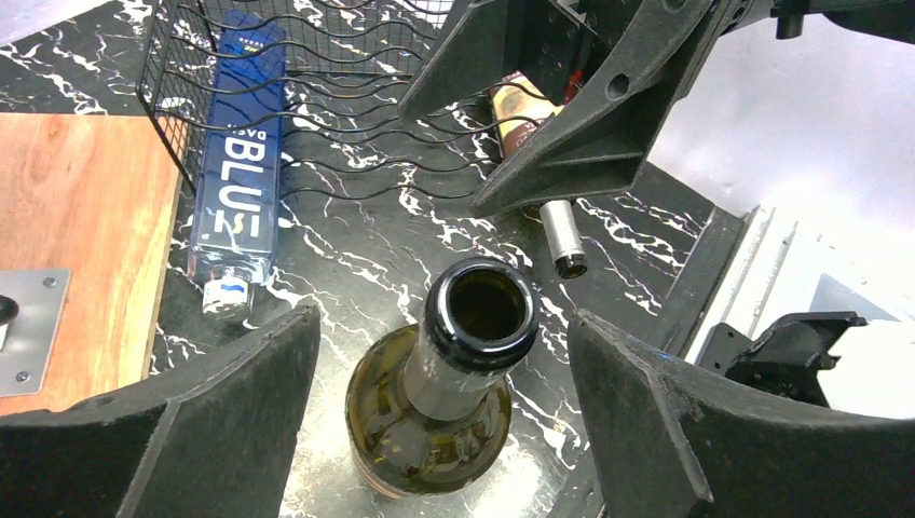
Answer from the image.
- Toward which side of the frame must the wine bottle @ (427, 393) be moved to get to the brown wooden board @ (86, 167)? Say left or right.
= left
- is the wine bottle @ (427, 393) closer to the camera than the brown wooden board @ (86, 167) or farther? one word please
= closer
